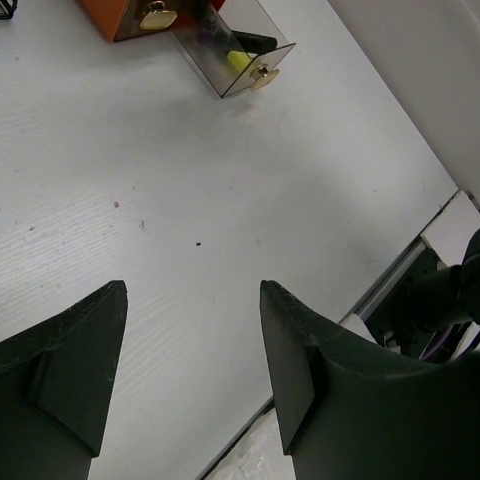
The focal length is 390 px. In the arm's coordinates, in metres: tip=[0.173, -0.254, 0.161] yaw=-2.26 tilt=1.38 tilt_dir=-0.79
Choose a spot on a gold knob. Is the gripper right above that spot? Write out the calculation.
Gold knob: at (157, 19)
Going straight down, the gripper lands at: (92, 358)
Error right in the image ≈ 0.010 m
Error up in the image ≈ 0.318 m
Image right, in the arm's axes = (cos(yaw), sin(yaw)) = (cos(-2.26), sin(-2.26)) = (-0.636, -0.772)
Image up, in the arm's axes = (-sin(yaw), cos(yaw)) = (0.772, -0.636)
Move = error right * image right + error up * image up = 0.010 * (-0.636, -0.772) + 0.318 * (0.772, -0.636) = (0.239, -0.210) m
Goal = tip + move = (0.173, -0.254) + (0.239, -0.210) = (0.412, -0.464) m
Distance to move = sqrt(0.239^2 + (-0.210)^2) = 0.318 m
Lined up (within 0.02 m)? 0.318 >= 0.02, so no
